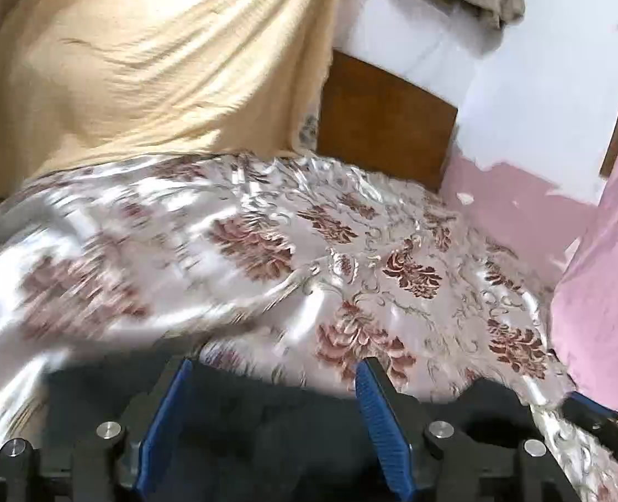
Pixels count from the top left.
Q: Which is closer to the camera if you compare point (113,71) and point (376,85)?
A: Point (113,71)
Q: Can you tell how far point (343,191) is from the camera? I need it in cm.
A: 115.7 centimetres
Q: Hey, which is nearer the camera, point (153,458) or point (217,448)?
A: Point (153,458)
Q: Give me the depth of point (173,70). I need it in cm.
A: 81.4 centimetres
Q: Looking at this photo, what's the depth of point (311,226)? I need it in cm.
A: 73.1 centimetres
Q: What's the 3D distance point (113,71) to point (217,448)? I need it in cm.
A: 91.3 centimetres
